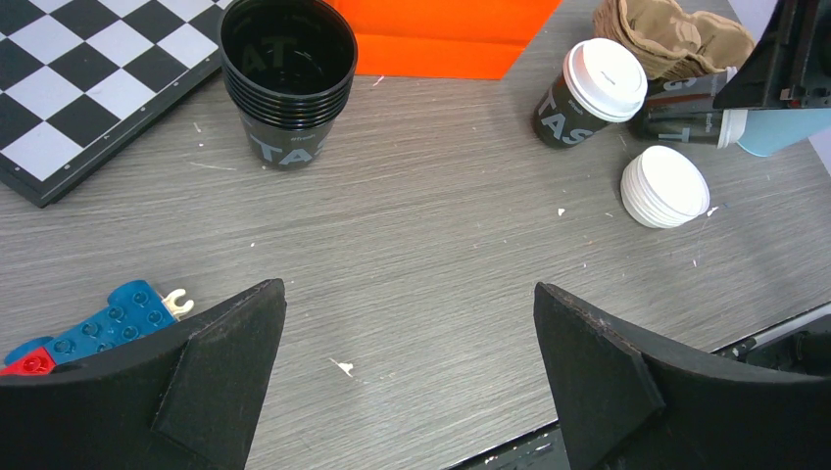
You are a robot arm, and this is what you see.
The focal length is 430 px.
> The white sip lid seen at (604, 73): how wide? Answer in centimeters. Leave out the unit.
8.6
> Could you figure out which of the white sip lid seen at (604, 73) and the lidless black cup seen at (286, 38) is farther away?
white sip lid
